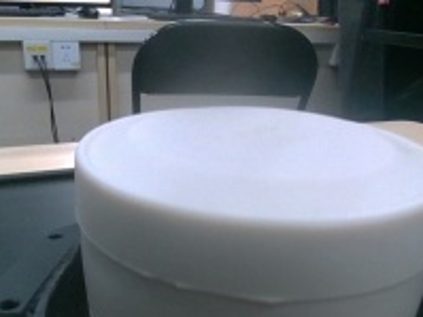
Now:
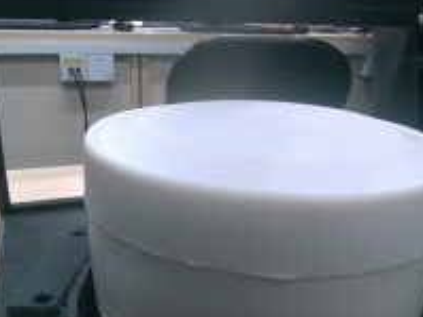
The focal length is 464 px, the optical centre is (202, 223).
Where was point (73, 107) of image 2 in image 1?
[38, 96]
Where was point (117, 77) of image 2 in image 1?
[84, 65]
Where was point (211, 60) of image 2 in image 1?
[176, 45]
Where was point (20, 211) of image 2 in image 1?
out of view
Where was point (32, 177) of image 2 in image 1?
out of view
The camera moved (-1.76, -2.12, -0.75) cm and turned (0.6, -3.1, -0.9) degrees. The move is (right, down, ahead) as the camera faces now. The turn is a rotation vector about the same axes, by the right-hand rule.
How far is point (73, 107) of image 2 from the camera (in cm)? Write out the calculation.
Same point in image 1: (38, 96)
Lens distortion: small
With the camera's turn undone = (38, 96) rotated by (-0.6, 3.1, 0.9) degrees = (68, 101)
Shift in y = 101 - 107 = -6 px, too small to triangulate
Depth: about 172.1 cm
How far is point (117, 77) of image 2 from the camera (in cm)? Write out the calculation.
Same point in image 1: (84, 65)
Lens distortion: small
With the camera's turn undone = (84, 65) rotated by (-0.6, 3.1, 0.9) degrees = (113, 71)
Shift in y = 71 - 77 = -6 px, too small to triangulate
Depth: about 173.5 cm
